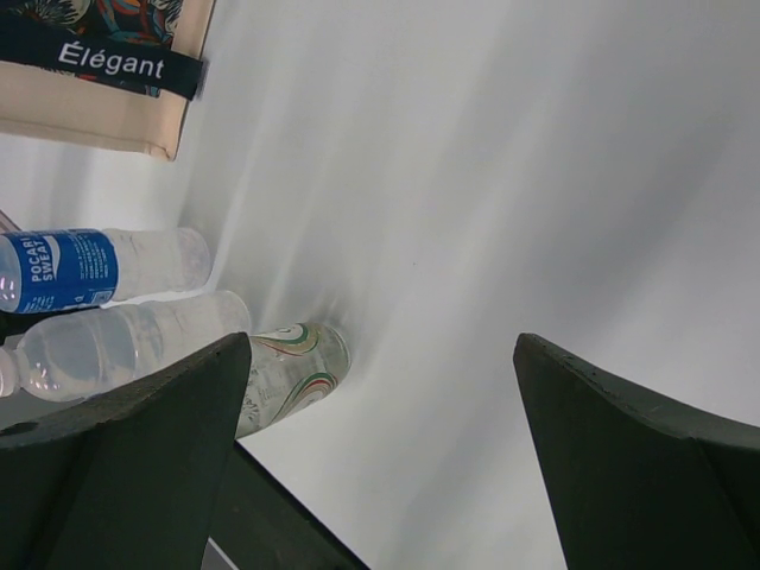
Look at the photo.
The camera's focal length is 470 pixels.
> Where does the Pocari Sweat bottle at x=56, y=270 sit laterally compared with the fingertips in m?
left: 0.245
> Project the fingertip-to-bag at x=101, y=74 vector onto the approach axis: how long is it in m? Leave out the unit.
0.298
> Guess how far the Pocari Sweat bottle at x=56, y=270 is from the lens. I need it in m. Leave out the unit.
0.344
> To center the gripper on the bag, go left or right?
left
